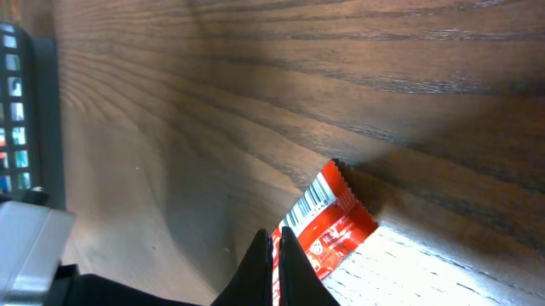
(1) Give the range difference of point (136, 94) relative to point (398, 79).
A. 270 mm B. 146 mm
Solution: B
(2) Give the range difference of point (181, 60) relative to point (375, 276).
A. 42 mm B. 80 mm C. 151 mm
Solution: B
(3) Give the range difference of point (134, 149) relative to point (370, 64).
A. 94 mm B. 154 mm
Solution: B
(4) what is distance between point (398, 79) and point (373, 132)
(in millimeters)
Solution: 20 mm
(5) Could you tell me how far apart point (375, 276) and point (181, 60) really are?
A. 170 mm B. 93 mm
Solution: A
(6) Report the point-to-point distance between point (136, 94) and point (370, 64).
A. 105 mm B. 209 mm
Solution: B
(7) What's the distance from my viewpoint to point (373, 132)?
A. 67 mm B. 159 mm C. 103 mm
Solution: C
